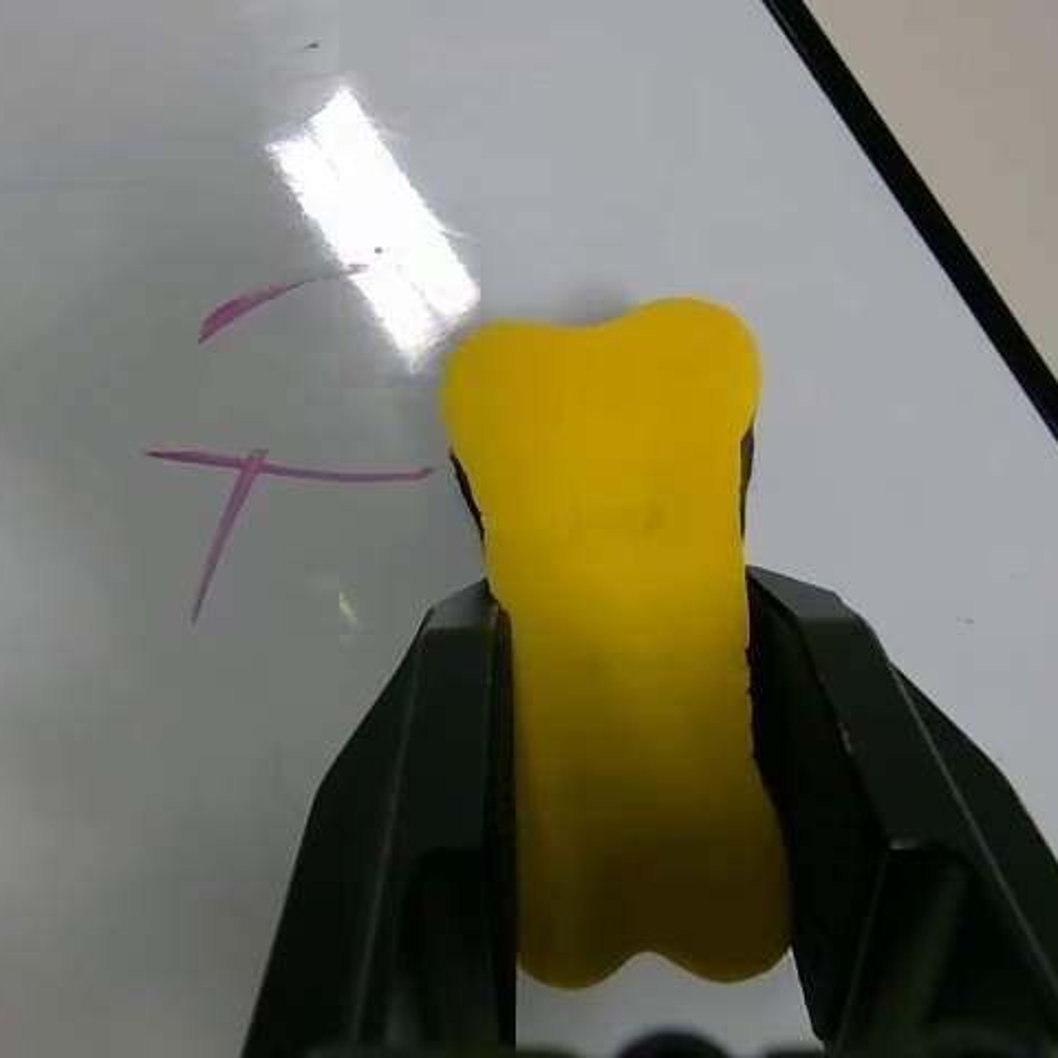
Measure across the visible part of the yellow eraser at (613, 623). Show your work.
Real size ~ 6.3 cm
Endpoints: (597, 324), (632, 958)
Size in the image = sqrt((632 - 597)**2 + (958 - 324)**2) = 635 px
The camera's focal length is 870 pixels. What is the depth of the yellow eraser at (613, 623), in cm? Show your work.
Depth = focal length * real size / size in the image = 870 * 6.3 / 635 = 8.6 cm
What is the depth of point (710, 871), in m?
0.08
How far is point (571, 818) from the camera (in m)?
0.08
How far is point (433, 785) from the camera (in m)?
0.07
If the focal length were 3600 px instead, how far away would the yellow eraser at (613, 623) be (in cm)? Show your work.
Depth = focal length * real size / size in the image = 3600 * 6.3 / 635 = 35.7 cm
